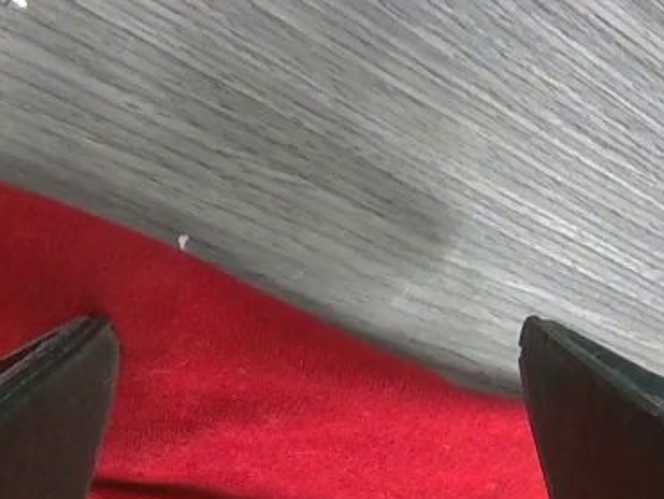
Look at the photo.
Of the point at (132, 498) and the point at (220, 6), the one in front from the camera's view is the point at (220, 6).
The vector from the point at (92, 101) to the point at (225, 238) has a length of 4 cm.
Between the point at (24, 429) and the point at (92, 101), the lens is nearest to the point at (24, 429).
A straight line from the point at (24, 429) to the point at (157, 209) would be 6 cm long.
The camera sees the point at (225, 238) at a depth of 15 cm.
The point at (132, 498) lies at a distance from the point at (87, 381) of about 5 cm.
